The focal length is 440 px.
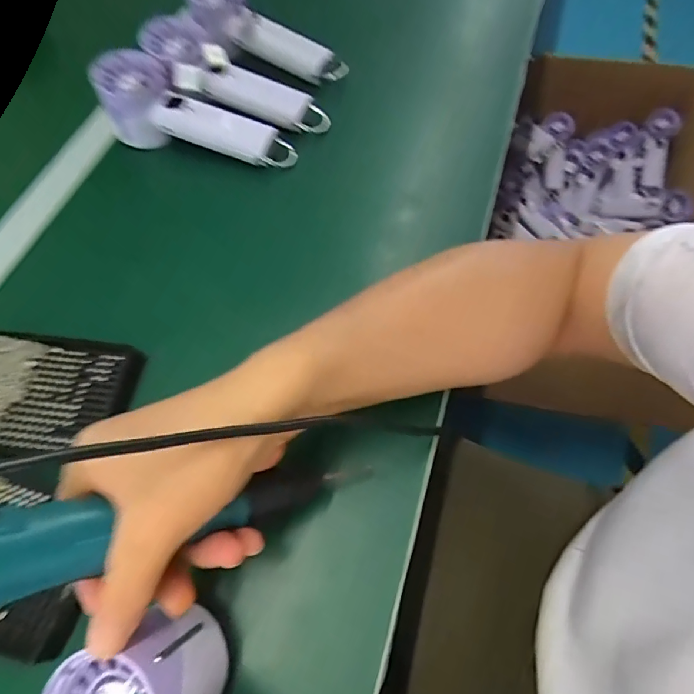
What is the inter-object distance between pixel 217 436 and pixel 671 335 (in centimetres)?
24.1

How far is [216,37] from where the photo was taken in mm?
492

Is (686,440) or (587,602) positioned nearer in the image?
(686,440)

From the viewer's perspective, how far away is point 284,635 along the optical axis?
268 mm

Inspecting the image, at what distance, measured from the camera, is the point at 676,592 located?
0.858ft

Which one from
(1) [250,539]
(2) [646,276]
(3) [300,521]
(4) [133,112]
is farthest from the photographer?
(4) [133,112]

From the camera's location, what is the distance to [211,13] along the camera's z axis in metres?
0.48

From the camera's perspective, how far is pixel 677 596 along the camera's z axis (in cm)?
26.1

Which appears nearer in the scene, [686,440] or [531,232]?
[686,440]

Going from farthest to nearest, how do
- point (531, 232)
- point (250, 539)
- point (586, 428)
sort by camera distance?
point (531, 232), point (586, 428), point (250, 539)

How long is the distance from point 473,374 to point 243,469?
16.4 centimetres

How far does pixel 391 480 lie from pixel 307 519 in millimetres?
65

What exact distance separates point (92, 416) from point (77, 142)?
0.41 meters

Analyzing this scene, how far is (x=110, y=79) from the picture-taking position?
42.1 cm

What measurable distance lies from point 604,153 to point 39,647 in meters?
1.33

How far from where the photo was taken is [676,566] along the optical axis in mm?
262

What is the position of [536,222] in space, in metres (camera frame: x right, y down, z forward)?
(0.460, -0.303, 1.072)

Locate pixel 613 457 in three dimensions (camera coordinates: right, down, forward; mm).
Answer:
(585, 243, 969)

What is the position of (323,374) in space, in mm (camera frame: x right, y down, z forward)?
(-12, 14, 228)

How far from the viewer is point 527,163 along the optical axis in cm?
107.0

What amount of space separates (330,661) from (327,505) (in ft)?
0.30

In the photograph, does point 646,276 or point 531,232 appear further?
point 531,232

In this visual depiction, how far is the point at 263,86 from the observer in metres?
0.45
